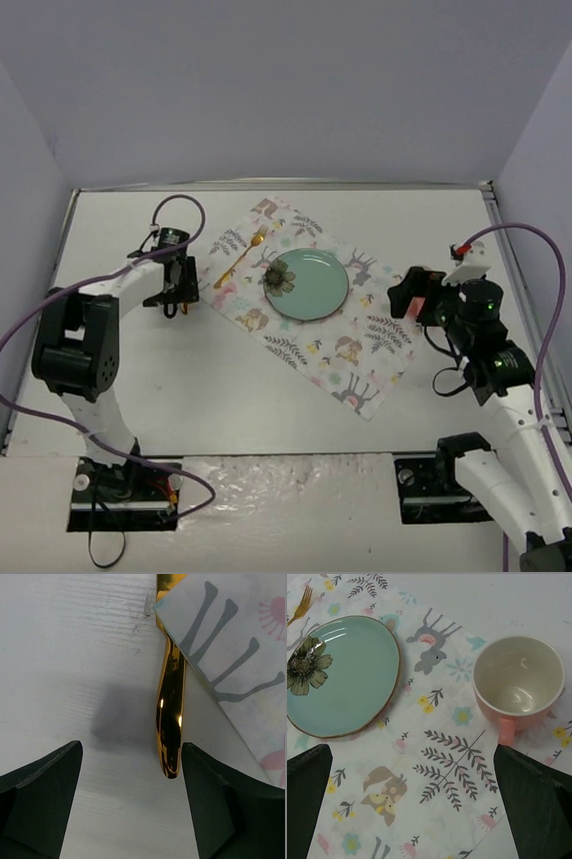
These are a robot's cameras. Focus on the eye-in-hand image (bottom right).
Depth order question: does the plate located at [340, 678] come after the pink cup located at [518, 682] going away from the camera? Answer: yes
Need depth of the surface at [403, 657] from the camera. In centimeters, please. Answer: 40.1
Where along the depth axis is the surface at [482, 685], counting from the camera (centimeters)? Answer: 30.0
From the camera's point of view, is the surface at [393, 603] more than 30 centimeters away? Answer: yes
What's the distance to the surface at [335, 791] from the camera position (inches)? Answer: 14.2
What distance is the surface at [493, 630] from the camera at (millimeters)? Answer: 382
